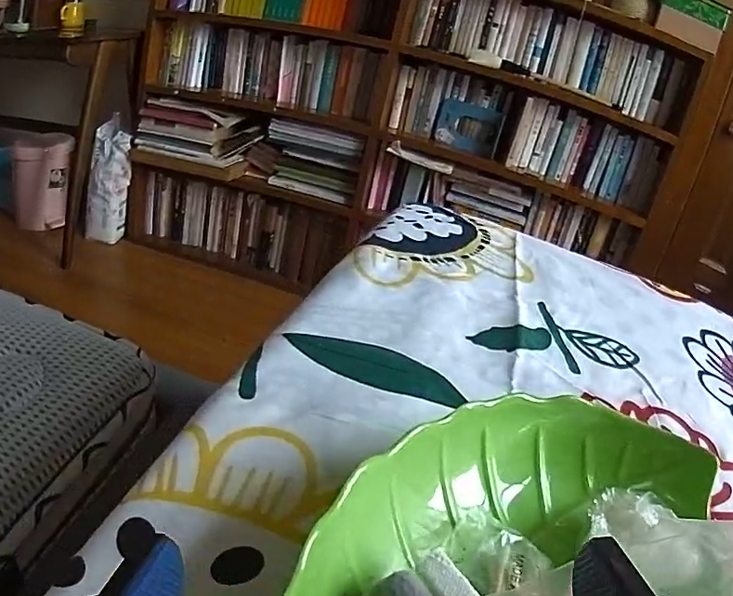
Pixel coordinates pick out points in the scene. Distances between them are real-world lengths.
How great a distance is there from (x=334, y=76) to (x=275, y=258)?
2.012 ft

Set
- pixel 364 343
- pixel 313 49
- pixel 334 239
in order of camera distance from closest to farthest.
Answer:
pixel 364 343, pixel 313 49, pixel 334 239

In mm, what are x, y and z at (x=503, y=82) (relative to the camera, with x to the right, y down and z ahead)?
(371, -604, 1471)

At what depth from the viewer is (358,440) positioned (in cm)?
25.2

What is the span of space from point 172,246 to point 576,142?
1347 mm

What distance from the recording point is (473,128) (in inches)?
60.48

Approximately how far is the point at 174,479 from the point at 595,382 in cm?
25.3

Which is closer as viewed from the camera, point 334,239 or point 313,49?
point 313,49

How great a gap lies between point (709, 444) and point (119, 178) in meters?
1.882

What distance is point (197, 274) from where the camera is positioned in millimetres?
1812

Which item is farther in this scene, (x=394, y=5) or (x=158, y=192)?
(x=158, y=192)

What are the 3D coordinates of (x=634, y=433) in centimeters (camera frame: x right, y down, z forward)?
(12.4, 5.9, 23.7)

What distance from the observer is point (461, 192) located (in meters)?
1.596

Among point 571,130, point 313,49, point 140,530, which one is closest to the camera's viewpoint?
point 140,530

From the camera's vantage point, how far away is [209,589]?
17.3 cm

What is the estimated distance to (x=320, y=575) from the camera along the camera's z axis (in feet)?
0.490

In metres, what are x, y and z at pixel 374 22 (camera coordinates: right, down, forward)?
(0.021, -0.791, 1.501)

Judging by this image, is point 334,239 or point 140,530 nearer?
point 140,530

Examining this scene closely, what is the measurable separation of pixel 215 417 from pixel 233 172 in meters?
1.568

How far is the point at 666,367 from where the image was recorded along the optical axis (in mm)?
372

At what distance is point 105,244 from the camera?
6.171 ft

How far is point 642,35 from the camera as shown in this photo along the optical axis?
1283 mm

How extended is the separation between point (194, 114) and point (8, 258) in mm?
797
